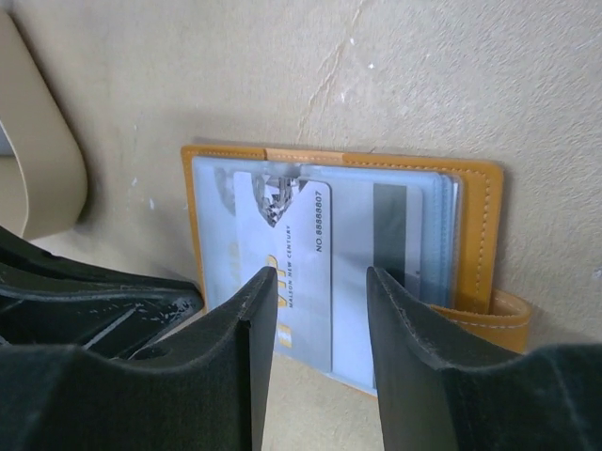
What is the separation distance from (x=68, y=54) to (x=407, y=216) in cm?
27.1

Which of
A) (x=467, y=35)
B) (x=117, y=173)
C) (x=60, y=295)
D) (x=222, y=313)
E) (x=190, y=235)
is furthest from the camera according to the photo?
(x=117, y=173)

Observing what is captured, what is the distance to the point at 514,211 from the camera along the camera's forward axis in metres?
0.124

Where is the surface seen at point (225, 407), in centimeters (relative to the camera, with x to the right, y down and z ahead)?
(-1.3, 3.2, 7.2)

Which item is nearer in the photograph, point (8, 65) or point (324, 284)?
point (324, 284)

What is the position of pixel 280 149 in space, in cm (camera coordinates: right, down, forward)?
(-0.9, -3.3, 18.0)

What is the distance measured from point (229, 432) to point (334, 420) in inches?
5.58

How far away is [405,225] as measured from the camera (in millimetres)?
141

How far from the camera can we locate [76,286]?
8.09 inches

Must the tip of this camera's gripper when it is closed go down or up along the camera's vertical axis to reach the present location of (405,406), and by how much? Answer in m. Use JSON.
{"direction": "down", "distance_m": 0.017}

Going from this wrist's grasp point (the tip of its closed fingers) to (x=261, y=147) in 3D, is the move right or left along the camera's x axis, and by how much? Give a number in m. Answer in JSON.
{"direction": "left", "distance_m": 0.025}

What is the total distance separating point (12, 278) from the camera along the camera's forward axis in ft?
0.622

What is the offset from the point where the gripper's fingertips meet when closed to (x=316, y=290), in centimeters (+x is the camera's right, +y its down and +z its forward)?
(-0.1, 1.0, 2.6)

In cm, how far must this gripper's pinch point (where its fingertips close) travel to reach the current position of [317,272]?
2.3

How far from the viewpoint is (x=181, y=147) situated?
0.733 feet

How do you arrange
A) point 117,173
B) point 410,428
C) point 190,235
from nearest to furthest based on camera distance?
point 410,428, point 190,235, point 117,173

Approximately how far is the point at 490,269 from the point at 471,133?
0.044 metres

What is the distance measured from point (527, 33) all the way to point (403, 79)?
1.55 inches

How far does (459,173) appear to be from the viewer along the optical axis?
0.426 feet

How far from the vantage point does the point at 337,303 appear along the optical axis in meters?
0.169

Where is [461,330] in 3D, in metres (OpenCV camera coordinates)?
(0.035, 0.023, 0.086)

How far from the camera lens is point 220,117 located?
0.203 meters

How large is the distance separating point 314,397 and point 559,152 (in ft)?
0.522

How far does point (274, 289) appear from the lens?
5.29 inches

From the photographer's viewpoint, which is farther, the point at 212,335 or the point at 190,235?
the point at 190,235

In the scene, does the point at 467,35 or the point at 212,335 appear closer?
the point at 212,335

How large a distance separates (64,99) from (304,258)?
0.244 m
